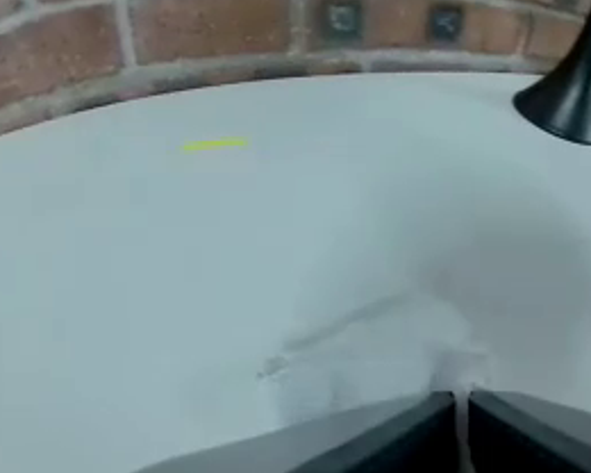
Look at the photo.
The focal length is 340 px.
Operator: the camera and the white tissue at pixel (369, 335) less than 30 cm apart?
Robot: Yes.
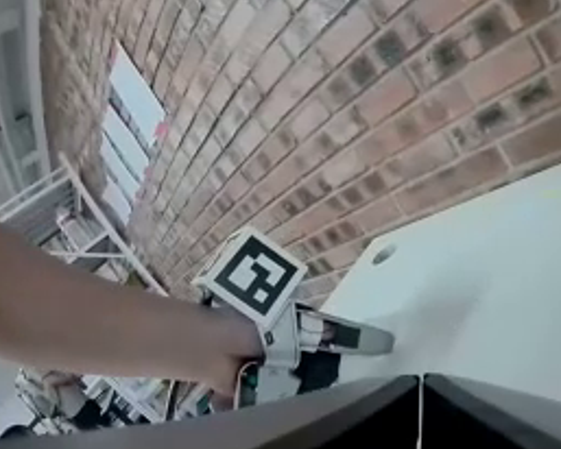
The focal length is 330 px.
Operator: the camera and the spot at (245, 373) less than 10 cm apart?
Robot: No.
